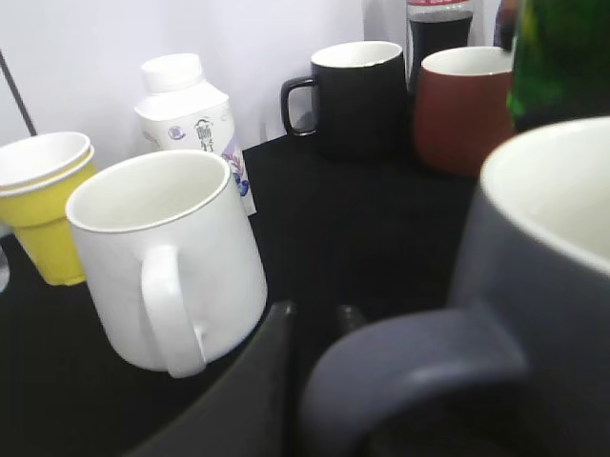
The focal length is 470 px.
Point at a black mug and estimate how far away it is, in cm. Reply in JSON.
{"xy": [358, 80], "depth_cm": 38.5}
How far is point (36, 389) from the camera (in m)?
0.240
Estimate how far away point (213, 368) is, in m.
0.236
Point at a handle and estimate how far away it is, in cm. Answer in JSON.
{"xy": [178, 337], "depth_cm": 18.4}
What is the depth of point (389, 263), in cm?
28.9
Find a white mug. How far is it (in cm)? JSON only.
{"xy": [164, 238], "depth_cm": 20.2}
